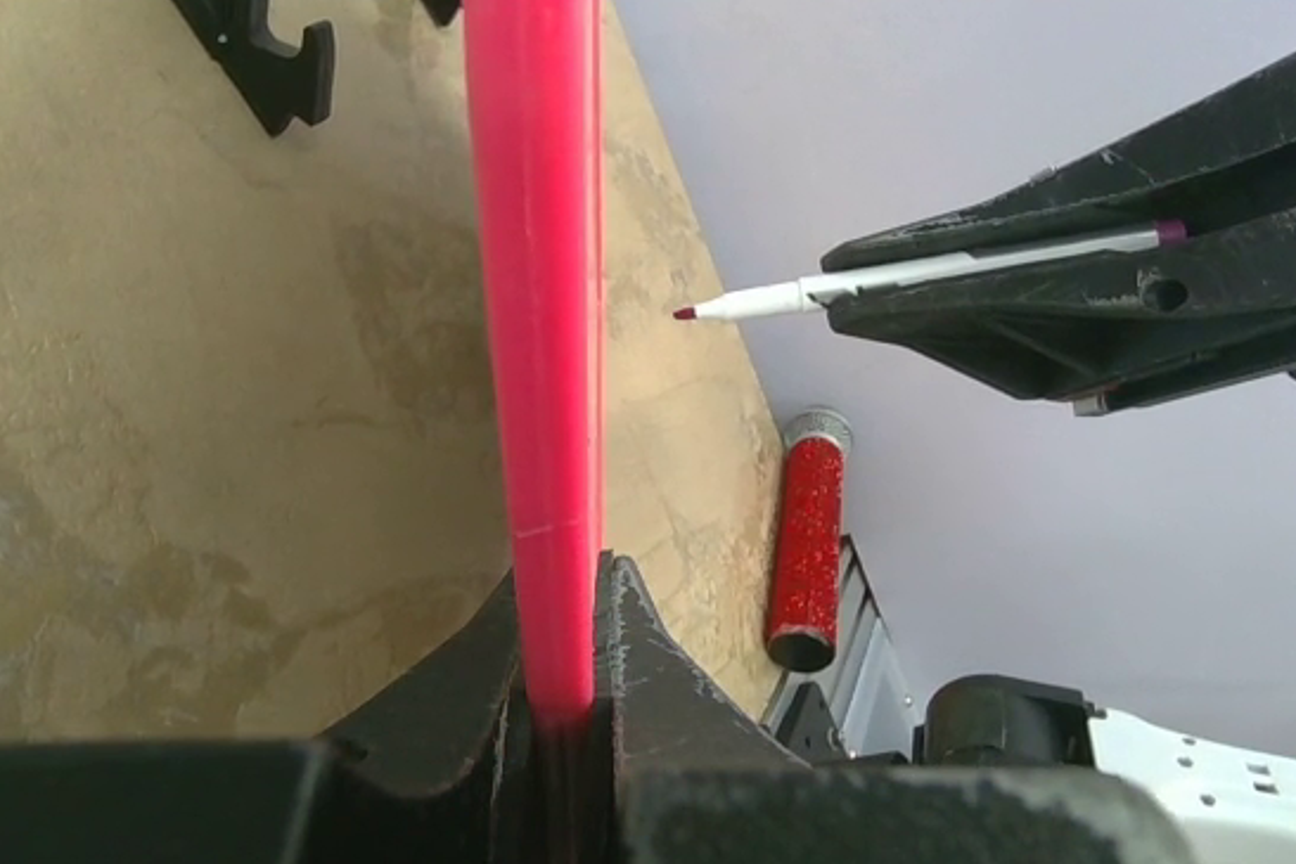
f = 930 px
Does the width of the red glittery tube fall short of 20 mm?
=> nope
What should the robot do to move the red glittery tube at (x=818, y=441) to where the marker at (x=809, y=294) is? Give the distances along the camera's left/right, up/down and forward/back.
=> 87 mm to the left, 46 mm up and 419 mm back
